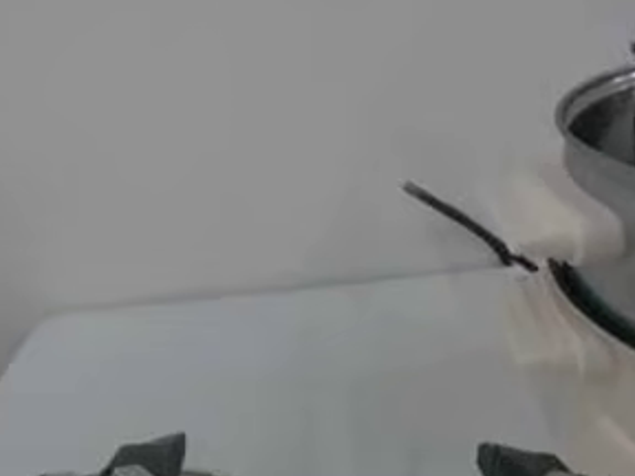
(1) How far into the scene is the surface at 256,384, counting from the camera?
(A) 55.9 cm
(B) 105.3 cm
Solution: A
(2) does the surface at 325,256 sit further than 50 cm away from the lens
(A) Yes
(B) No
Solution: A
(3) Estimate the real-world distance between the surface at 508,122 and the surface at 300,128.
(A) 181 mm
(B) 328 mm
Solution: A
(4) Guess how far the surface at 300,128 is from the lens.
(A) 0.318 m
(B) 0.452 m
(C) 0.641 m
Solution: C
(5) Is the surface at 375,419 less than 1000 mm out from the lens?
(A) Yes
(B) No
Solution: A
